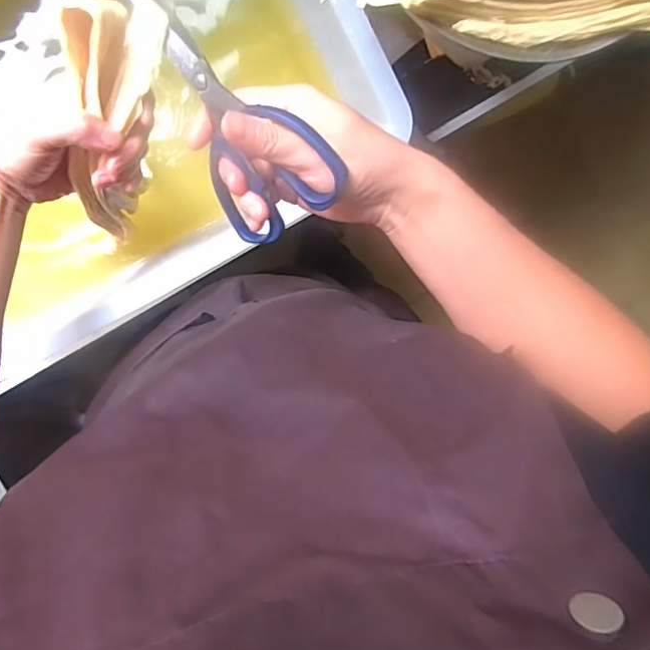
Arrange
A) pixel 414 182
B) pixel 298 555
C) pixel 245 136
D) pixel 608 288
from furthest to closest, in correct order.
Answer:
1. pixel 608 288
2. pixel 414 182
3. pixel 245 136
4. pixel 298 555

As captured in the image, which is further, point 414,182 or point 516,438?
point 414,182

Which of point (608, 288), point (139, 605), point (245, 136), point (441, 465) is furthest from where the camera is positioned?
point (608, 288)

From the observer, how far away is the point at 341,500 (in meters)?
0.24

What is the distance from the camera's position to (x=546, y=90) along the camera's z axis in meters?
1.29

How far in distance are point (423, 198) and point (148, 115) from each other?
18.9 cm

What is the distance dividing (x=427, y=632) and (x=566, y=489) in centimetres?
8.3

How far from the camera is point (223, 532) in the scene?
0.23 meters

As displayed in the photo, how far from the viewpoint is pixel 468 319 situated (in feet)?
1.25

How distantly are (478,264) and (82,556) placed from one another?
0.28 meters

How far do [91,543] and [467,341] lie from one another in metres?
0.23

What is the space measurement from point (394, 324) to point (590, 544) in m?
0.17

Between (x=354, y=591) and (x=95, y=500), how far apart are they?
0.11 meters

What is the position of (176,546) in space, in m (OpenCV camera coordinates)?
(-0.059, 0.085, 0.222)

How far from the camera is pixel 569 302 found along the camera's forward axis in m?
0.38

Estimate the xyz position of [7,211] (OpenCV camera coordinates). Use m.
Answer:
(-0.230, -0.082, 0.369)

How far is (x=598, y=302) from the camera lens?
0.39 metres

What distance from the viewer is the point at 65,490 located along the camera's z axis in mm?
244

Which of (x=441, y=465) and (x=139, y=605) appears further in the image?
(x=441, y=465)

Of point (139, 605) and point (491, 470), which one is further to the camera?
point (491, 470)

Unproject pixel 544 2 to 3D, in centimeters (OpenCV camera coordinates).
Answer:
(16.0, -24.1, 42.5)

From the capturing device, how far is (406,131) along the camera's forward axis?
0.51 metres

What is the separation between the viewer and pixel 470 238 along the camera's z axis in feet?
1.21
